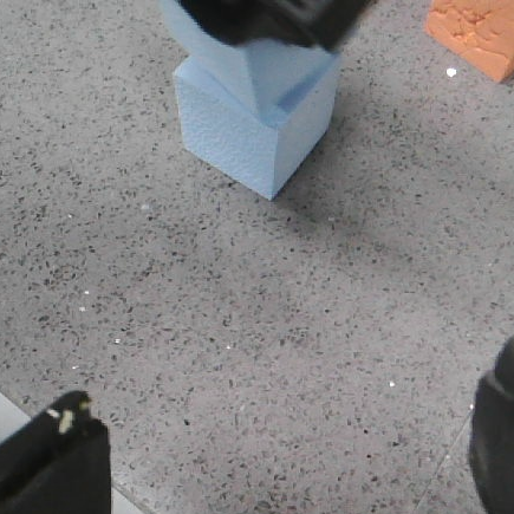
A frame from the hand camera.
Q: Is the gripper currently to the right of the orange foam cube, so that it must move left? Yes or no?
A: no
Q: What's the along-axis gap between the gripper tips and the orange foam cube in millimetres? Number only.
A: 262
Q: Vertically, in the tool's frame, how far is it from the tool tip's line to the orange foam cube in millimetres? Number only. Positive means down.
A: -79
